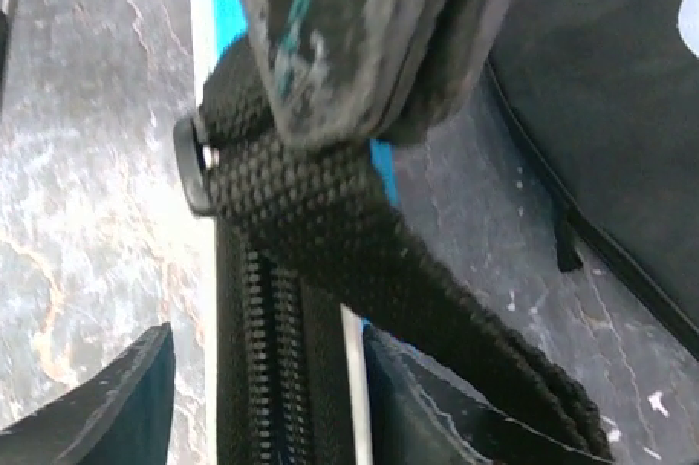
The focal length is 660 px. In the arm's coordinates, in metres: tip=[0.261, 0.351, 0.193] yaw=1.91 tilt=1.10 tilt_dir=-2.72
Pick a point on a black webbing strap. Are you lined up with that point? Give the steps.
Black webbing strap: pixel (303, 201)
Spot straight below the gripper: (268, 338)
Error right in the image ≈ 0.017 m
Error up in the image ≈ 0.006 m
Image right, in the arm's axes = (cos(yaw), sin(yaw)) = (cos(1.91), sin(1.91)) = (-0.333, 0.943)
Image up, in the arm's axes = (-sin(yaw), cos(yaw)) = (-0.943, -0.333)
Move = error right × image right + error up × image up = 0.017 × (-0.333, 0.943) + 0.006 × (-0.943, -0.333) = (-0.011, 0.014) m
Goal = tip + move = (0.261, 0.351) + (-0.011, 0.014) = (0.250, 0.365) m
Length of the move = √((-0.011)² + 0.014²) = 0.018 m
Lined up (within 0.02 m)? 0.018 < 0.02, so yes
